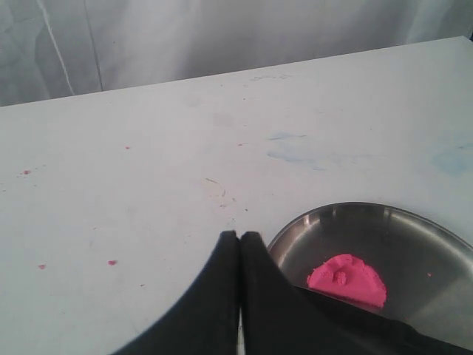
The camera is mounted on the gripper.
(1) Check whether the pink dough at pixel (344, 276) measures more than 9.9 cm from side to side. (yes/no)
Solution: no
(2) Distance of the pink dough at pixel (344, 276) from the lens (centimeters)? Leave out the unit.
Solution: 33.1
